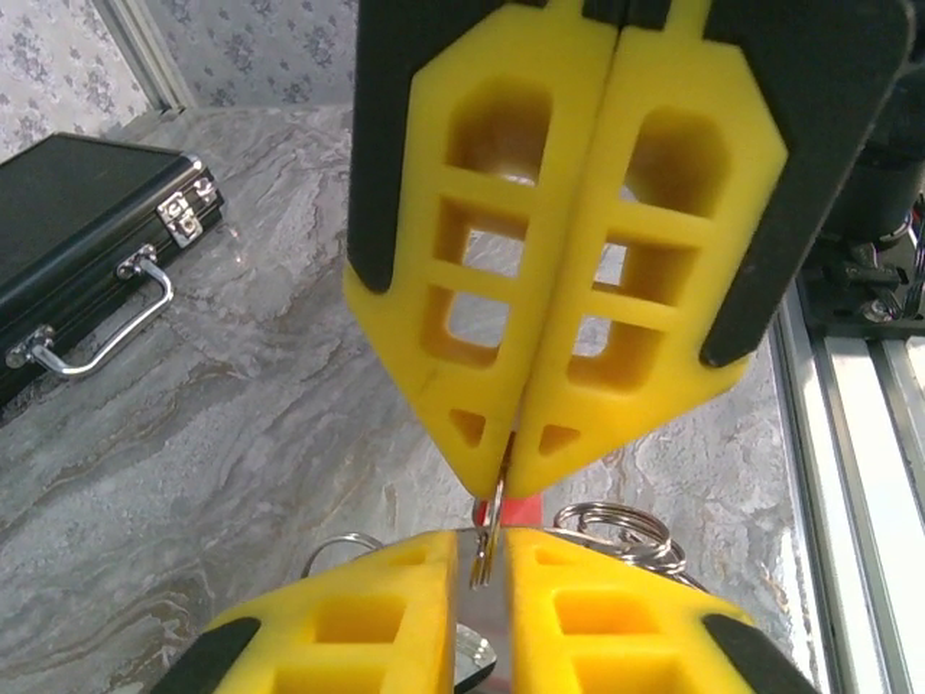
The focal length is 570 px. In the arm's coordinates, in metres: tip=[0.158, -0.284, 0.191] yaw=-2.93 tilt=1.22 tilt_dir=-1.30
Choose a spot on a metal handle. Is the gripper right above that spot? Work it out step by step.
Metal handle: at (33, 350)
Going straight down, the gripper lands at: (477, 561)
Offset right in the picture ≈ -0.325 m
Offset up in the picture ≈ 0.221 m
Picture right, in the arm's axes = (cos(yaw), sin(yaw)) = (cos(-2.93), sin(-2.93)) = (-0.978, -0.210)
Picture up, in the arm's axes = (-sin(yaw), cos(yaw)) = (0.210, -0.978)
Move = offset right × picture right + offset up × picture up = -0.325 × (-0.978, -0.210) + 0.221 × (0.210, -0.978) = (0.364, -0.148) m
New position = tip + move = (0.158, -0.284) + (0.364, -0.148) = (0.522, -0.432) m
Distance to move = √(0.364² + (-0.148)²) = 0.393 m
Lined up (within 0.02 m)? 0.393 ≥ 0.02, so no
